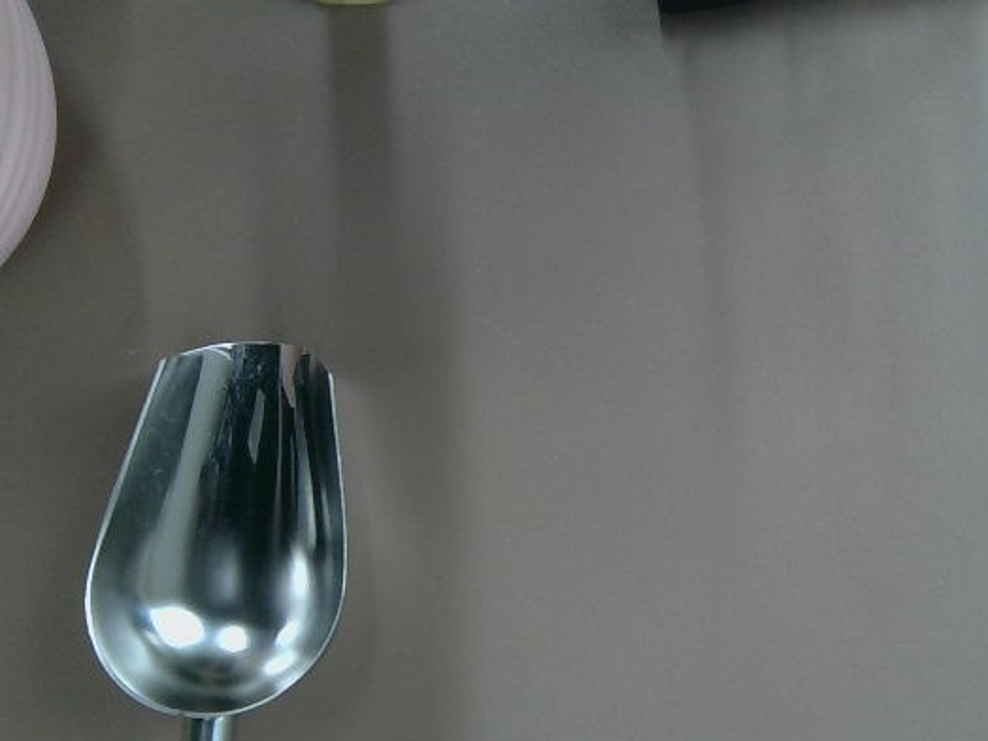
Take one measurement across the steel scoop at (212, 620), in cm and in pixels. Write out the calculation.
True size ≈ 9.1 cm
Edges: (85, 582), (322, 654)
Size in pixels = √((322 - 85)² + (654 - 582)²) = 248 px
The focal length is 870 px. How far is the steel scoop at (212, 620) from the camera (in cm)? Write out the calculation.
Depth = focal length · true size / size in pixels = 870 · 9.1 / 248 = 31.9 cm
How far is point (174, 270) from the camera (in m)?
0.36
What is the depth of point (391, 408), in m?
0.36
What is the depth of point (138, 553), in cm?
32.8
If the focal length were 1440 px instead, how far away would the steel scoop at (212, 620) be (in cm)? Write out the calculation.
Depth = focal length · true size / size in pixels = 1440 · 9.1 / 248 = 52.8 cm
